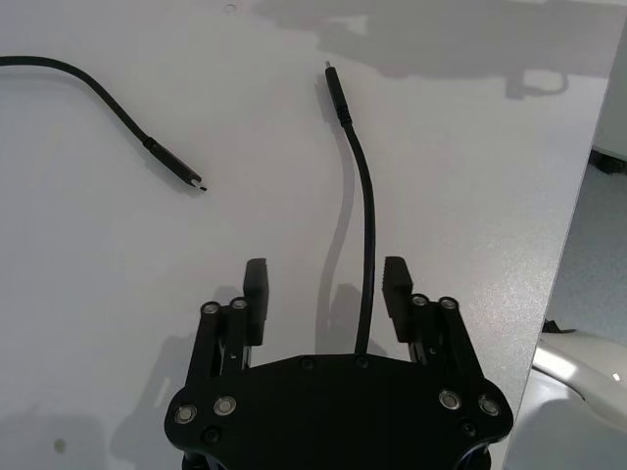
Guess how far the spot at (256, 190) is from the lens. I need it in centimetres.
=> 20.2 centimetres
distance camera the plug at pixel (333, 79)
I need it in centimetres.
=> 22.3 centimetres
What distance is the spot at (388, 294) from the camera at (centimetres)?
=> 15.9 centimetres
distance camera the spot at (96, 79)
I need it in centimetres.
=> 22.3 centimetres
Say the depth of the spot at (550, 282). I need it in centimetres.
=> 20.1 centimetres
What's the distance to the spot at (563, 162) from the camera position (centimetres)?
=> 22.4 centimetres
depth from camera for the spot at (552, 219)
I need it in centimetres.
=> 21.2 centimetres
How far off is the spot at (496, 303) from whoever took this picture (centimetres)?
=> 19.5 centimetres
